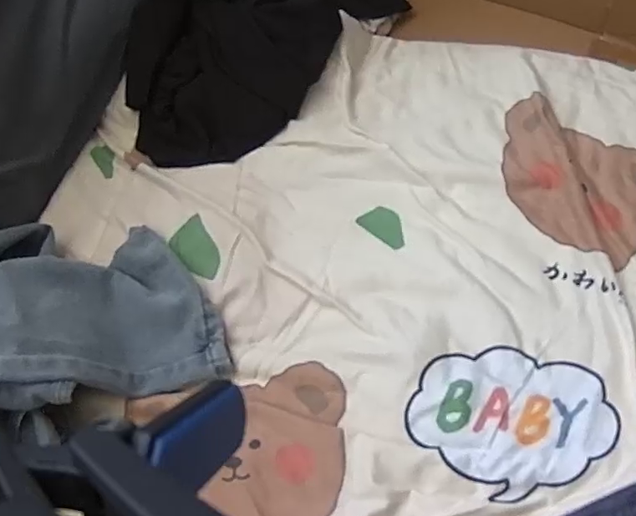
Taking the spot at (84,384) as the closer one, how much farther is the black garment at (232,61), in mm? Answer in a sentence.
The front-to-back separation from the spot at (84,384) back to the black garment at (232,61) is 154 mm.
The spot at (482,267) vs the spot at (282,143): is the first one nearer the camera? True or false?
true
Is the spot at (222,102) at a shallower depth than the spot at (573,196)? True or false?
false
Seen from the camera, which is farther off, the cream bear-print bedsheet at (450,169) or the spot at (527,7)? Answer in a sentence.
Of the cream bear-print bedsheet at (450,169) and the spot at (527,7), the camera is farther from the spot at (527,7).
Estimate the camera's range to the spot at (430,280). Use mm. Answer in a sentence.
From the lens, the spot at (430,280) is about 563 mm away.
How far would I have to move to get from the spot at (482,267) to the black garment at (232,61) in a straight line, in mm? Answer in a sentence.
The Euclidean distance from the spot at (482,267) to the black garment at (232,61) measures 353 mm.
